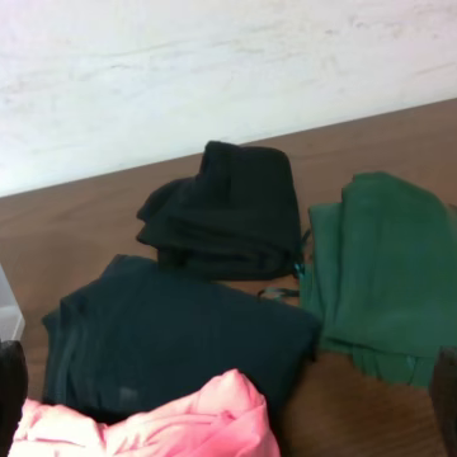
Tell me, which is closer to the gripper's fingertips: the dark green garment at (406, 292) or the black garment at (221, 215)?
the dark green garment
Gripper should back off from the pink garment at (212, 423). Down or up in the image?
up
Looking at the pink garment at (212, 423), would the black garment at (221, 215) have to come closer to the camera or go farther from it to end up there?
closer
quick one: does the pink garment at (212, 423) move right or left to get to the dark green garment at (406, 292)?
right
